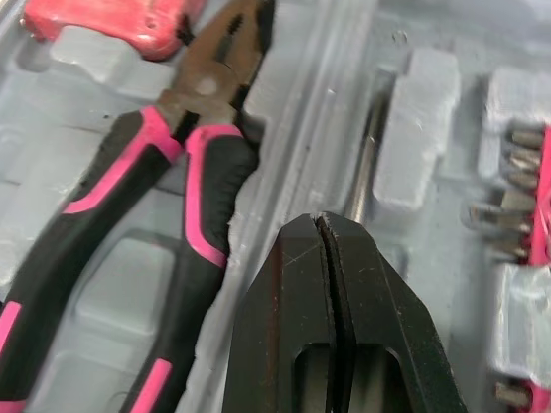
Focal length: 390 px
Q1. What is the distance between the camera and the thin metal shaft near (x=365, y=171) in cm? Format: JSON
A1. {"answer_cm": 12.3}

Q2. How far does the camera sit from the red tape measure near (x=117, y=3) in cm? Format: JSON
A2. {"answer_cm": 13.8}

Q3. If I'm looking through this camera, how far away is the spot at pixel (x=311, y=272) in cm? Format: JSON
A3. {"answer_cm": 6.9}

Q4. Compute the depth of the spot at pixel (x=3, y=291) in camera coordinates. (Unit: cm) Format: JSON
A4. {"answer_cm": 11.1}

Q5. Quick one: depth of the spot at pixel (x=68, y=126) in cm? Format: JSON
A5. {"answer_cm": 13.3}

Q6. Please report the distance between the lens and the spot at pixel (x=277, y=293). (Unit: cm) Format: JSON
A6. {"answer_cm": 6.6}

